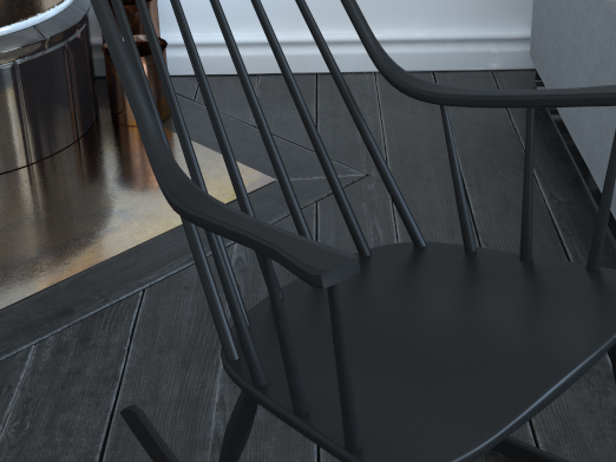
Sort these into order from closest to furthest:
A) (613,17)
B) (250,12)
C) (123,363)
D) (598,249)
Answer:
(598,249), (123,363), (613,17), (250,12)

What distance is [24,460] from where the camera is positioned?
168 centimetres

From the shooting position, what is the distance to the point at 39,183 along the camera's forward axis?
8.15 feet

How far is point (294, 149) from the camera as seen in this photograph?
8.59ft

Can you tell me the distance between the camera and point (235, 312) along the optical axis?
124 centimetres

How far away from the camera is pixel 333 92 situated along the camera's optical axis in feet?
9.63

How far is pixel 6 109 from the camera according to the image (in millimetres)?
2470

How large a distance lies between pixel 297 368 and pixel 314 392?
8 cm

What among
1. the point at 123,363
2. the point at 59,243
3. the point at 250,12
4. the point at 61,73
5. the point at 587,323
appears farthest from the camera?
the point at 250,12

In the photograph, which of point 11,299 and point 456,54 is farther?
point 456,54

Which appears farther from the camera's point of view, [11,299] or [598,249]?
[11,299]

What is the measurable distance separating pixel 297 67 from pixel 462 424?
204 centimetres

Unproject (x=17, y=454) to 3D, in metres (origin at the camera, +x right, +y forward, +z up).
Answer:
(-0.46, 1.70, -0.35)

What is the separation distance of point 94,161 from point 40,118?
17cm

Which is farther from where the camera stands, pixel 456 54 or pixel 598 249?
pixel 456 54

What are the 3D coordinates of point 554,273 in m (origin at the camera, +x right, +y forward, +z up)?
(0.34, 1.42, -0.06)

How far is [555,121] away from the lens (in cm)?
272

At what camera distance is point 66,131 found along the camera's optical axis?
2639 mm

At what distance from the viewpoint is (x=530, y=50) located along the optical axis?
2.88 metres

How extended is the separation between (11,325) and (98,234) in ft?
1.12

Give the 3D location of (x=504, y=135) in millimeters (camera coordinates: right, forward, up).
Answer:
(508, 2664, 247)

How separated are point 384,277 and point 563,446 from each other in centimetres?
45

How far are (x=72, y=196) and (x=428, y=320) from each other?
4.26 ft
